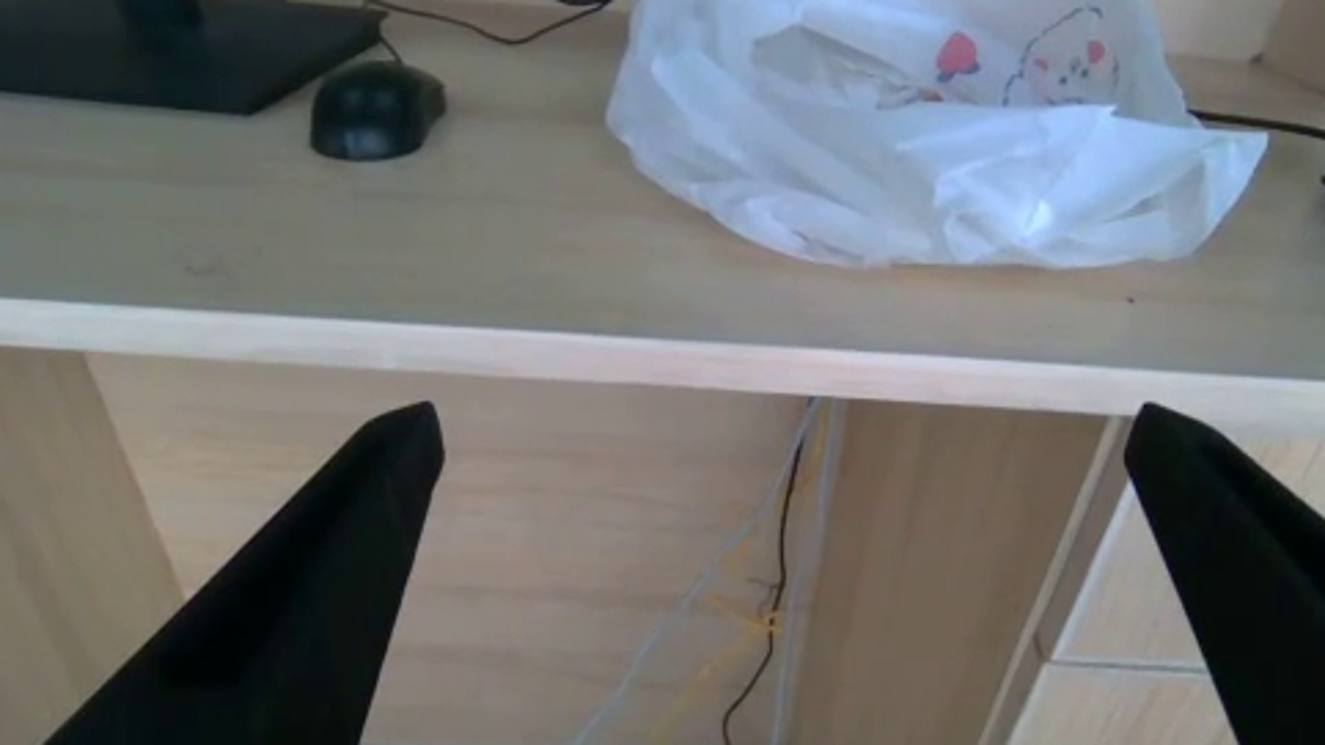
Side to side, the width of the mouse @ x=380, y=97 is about 2.2 inches.
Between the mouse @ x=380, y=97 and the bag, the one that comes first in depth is the bag.
